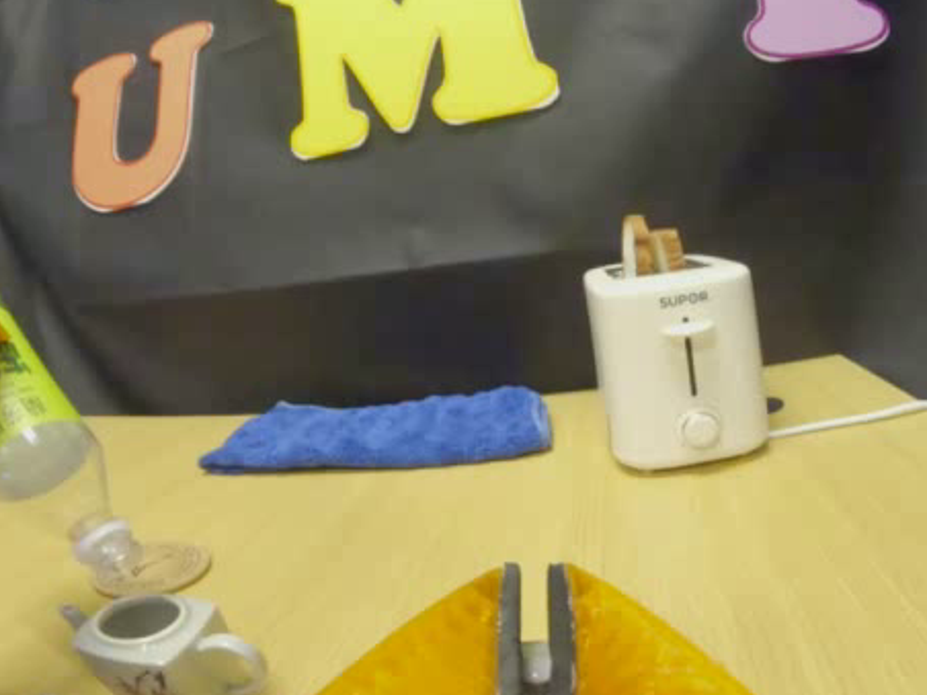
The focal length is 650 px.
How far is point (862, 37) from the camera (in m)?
0.571
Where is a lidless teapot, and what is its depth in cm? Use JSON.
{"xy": [160, 655], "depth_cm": 18.0}
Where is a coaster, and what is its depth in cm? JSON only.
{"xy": [152, 564], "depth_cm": 35.9}
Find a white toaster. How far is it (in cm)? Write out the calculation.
Position in the image: (679, 359)
Edge pixels: (597, 372), (759, 350)
Apparent size = sqrt((759 - 597)**2 + (372 - 350)**2) = 163 px
Actual size ~ 12.5 cm
Distance = focal length * actual size / apparent size = 650 * 12.5 / 163 = 49.8 cm
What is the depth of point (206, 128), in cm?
83.0
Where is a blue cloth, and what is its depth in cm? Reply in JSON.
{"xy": [380, 427], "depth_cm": 63.4}
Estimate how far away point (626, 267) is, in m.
0.581
